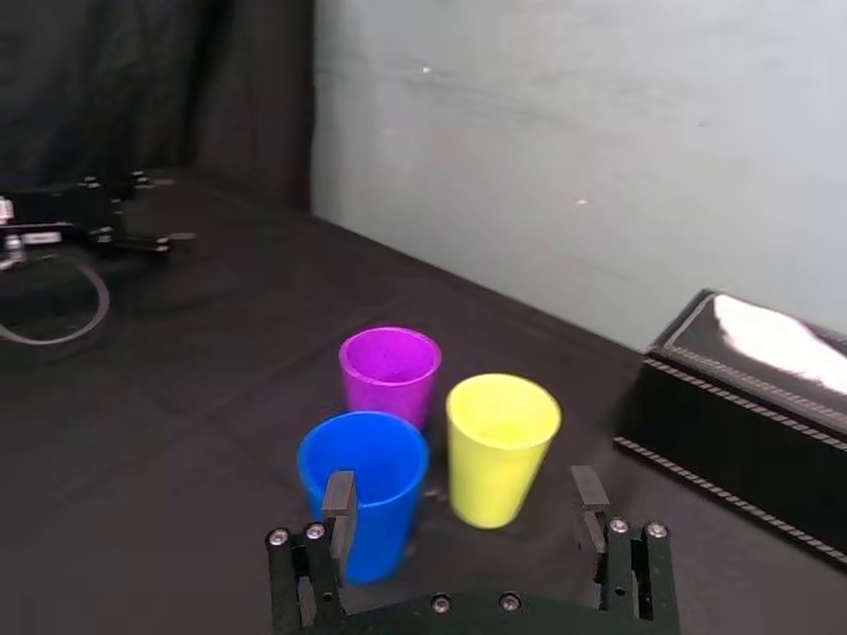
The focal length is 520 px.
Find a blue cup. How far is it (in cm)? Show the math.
Location: (380, 446)
Opposite edges: (348, 414), (398, 565)
Apparent size = sqrt((398 - 348)^2 + (565 - 414)^2) = 159 px
True size: about 9.1 cm
Distance = focal length * true size / apparent size = 520 * 9.1 / 159 = 29.8 cm
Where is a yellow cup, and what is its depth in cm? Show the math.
Location: (504, 417)
Opposite edges: (503, 375), (503, 524)
Apparent size = 524 - 375 = 149 px
True size: about 9.3 cm
Distance = focal length * true size / apparent size = 520 * 9.3 / 149 = 32.5 cm
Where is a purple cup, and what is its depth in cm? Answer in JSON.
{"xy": [389, 363], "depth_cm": 38.0}
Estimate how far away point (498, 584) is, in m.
0.297
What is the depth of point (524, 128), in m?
0.780
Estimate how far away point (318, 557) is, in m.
0.146
